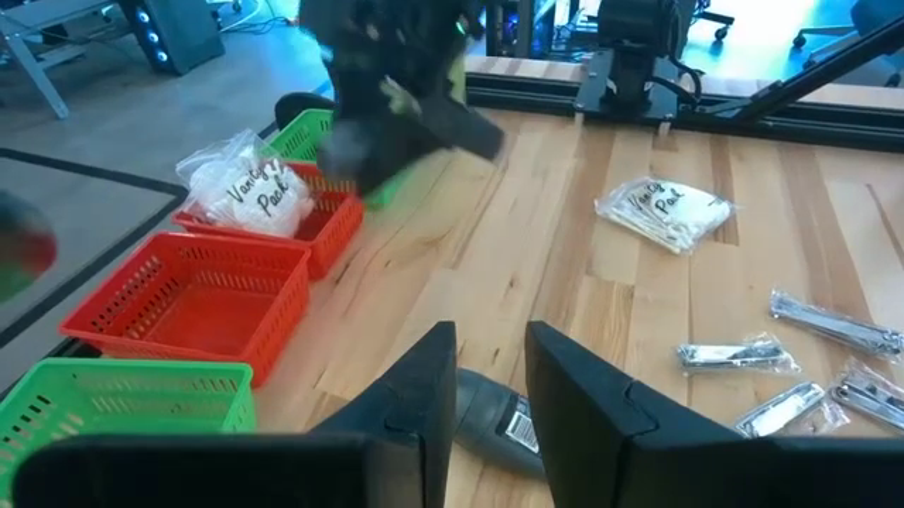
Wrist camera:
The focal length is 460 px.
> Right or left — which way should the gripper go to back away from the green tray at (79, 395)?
right
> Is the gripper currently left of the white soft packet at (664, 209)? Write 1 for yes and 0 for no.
1
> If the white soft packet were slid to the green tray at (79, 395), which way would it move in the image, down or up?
down
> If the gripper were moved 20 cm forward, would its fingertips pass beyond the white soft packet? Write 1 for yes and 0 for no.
0
